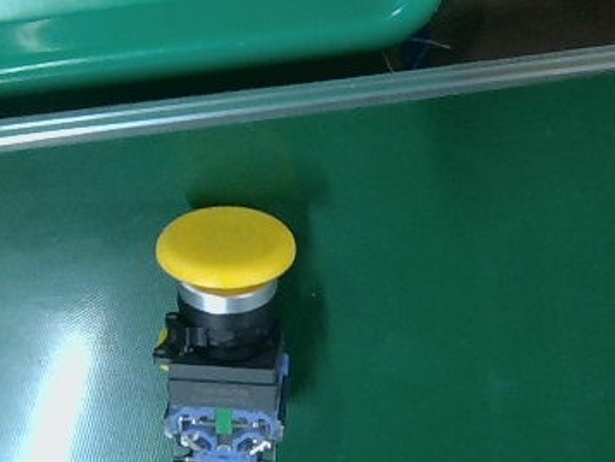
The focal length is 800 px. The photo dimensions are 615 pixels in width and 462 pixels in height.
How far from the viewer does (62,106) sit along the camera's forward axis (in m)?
0.28

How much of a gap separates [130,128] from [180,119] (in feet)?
0.05

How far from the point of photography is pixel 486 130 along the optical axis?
230 mm

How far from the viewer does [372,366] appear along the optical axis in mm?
262

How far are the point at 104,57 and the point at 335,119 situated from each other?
0.284 ft

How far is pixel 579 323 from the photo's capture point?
0.25m

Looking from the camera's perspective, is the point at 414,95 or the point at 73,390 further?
the point at 73,390

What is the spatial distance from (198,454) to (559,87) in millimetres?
151

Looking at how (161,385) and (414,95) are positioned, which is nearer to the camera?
(414,95)

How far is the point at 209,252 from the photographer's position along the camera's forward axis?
0.22 m

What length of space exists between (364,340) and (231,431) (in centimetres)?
5.2

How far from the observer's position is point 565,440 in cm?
27.2

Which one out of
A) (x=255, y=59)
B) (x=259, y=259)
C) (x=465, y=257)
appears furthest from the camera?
(x=255, y=59)

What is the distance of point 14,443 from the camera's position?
0.906 ft

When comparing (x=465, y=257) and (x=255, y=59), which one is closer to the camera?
(x=465, y=257)

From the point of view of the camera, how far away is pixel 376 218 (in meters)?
0.24

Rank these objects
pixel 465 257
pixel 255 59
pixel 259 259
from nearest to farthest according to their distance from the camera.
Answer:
pixel 259 259 < pixel 465 257 < pixel 255 59

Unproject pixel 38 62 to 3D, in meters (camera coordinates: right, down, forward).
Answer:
(-0.087, -0.054, 0.270)

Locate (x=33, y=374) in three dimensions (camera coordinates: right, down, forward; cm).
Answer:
(-8.9, 4.7, 26.5)

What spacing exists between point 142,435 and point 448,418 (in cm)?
10.5

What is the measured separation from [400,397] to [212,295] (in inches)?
3.23

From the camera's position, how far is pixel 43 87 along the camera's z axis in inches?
10.68

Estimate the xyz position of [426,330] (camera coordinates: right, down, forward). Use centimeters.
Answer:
(3.8, 3.2, 25.7)
